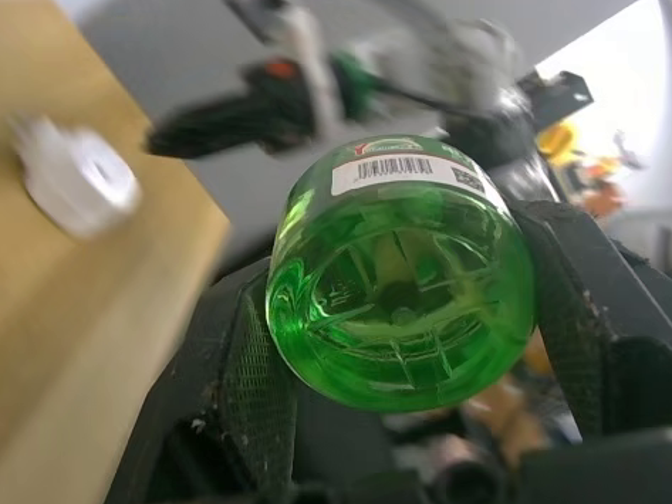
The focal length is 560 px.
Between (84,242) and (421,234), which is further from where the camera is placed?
(84,242)

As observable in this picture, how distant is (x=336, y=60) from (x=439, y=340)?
257 mm

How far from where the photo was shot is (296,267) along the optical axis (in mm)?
86

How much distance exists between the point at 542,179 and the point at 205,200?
0.346 metres

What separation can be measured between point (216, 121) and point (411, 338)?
24.6cm

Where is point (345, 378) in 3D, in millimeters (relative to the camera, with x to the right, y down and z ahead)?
(2, 21, 95)

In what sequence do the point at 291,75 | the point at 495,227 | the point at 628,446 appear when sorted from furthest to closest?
the point at 291,75 > the point at 495,227 > the point at 628,446

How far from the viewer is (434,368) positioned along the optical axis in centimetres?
9.5

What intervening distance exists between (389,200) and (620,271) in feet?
0.107

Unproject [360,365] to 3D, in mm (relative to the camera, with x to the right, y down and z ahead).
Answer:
(4, 19, 95)

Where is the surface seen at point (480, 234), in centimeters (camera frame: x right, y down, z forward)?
(2.2, -0.3, 8.4)

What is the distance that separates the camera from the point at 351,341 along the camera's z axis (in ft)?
0.306

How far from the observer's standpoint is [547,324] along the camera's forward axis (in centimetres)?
8.4

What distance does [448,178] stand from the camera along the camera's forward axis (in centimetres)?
8.6

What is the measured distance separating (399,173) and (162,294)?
0.381 m

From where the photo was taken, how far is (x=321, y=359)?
0.304ft

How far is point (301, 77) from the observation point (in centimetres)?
30.5

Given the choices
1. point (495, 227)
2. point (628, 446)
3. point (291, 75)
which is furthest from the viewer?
point (291, 75)

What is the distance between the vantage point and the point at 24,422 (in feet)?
0.908

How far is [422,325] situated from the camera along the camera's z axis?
3.64 inches

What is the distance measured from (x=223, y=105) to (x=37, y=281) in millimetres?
143

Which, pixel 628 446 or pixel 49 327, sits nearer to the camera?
pixel 628 446
